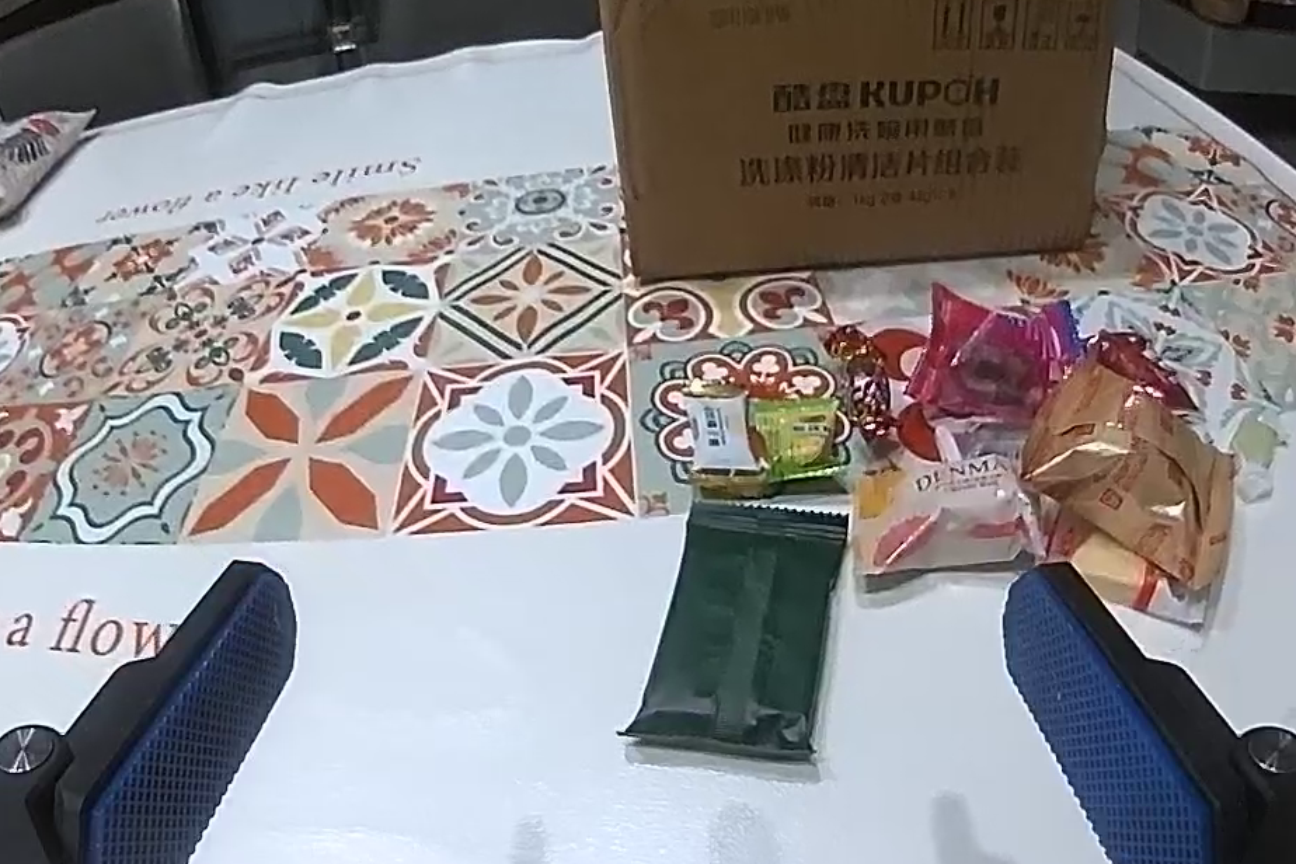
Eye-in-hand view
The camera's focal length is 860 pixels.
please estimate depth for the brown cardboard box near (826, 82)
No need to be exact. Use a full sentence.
Relative to the camera, the brown cardboard box near (826, 82) sits at a depth of 34 cm.
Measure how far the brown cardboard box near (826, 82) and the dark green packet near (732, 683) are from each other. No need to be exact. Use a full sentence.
Measured point to point, the brown cardboard box near (826, 82) and the dark green packet near (732, 683) are 24 cm apart.
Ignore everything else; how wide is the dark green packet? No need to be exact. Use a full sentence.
Measured across, the dark green packet comes to 5 cm.
